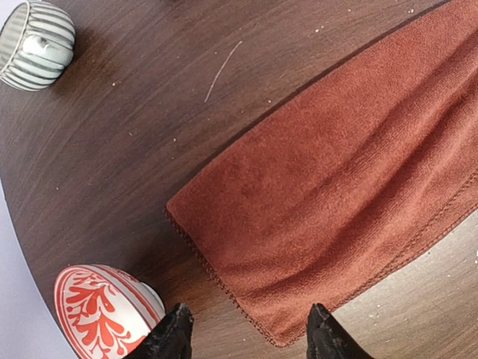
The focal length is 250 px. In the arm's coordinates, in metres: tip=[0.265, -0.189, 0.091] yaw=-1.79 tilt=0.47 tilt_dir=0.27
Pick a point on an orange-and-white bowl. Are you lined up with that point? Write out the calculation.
Orange-and-white bowl: pixel (104, 310)
Spot straight below the gripper: (274, 260)
Gap right in the picture: about -0.151 m
Gap up in the picture: about -0.065 m
Picture right, in the arm's axes = (cos(yaw), sin(yaw)) = (cos(-1.79), sin(-1.79)) = (-0.217, -0.976)
Picture up, in the arm's axes = (-sin(yaw), cos(yaw)) = (0.976, -0.217)
Move = gap right * picture right + gap up * picture up = -0.151 * (-0.217, -0.976) + (-0.065) * (0.976, -0.217) = (-0.031, 0.161) m
Target = tip + move = (0.265, -0.189) + (-0.031, 0.161) = (0.234, -0.028) m
Length of the move = sqrt((-0.031)^2 + 0.161^2) = 0.164 m
Lined up (within 0.02 m)? 0.164 >= 0.02, so no
